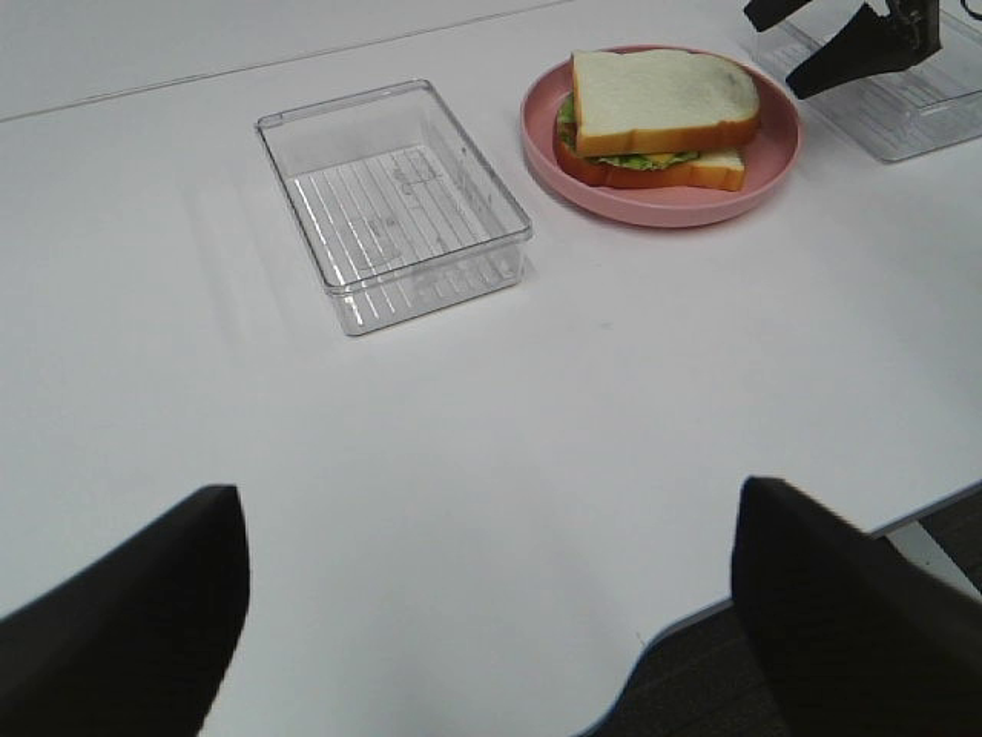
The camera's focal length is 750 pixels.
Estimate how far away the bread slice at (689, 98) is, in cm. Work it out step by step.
Actual size: about 13.1 cm
Edges: (575, 104), (756, 96)
Size in the image = sqrt((756 - 575)^2 + (104 - 96)^2) = 181 px
Distance from the camera = focal length * actual size / size in the image = 750 * 13.1 / 181 = 54.3 cm
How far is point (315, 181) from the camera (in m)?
0.573
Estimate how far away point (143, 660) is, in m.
0.087
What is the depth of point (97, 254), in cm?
52.1
